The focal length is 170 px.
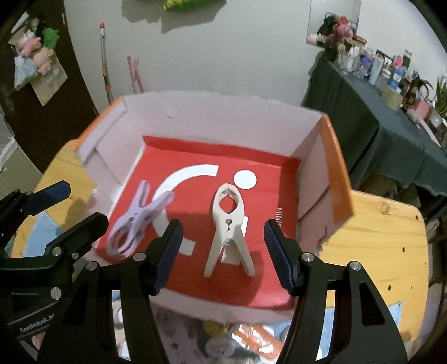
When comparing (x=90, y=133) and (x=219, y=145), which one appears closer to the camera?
(x=90, y=133)

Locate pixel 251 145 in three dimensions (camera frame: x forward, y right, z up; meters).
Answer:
(0.240, 0.042, 0.048)

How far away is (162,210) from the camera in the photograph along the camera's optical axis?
8.48 inches

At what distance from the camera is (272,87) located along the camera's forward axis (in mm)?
920

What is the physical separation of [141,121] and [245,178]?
0.182 meters

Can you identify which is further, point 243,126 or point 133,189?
point 133,189

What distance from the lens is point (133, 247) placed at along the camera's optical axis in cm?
17.6

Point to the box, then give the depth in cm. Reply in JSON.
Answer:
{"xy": [338, 179], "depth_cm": 12.4}

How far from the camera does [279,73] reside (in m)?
0.828

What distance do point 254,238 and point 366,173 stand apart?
46.6 centimetres

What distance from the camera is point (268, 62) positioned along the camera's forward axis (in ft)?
2.594

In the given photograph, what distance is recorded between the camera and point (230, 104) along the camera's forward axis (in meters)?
0.197

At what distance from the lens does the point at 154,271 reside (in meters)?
0.067

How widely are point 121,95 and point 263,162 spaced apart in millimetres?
1374

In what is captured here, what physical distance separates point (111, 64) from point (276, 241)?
1.448 m

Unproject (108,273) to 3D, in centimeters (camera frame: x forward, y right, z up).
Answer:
(6.2, -5.5, -4.5)

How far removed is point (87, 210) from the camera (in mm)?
174

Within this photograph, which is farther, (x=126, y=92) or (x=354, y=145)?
(x=126, y=92)
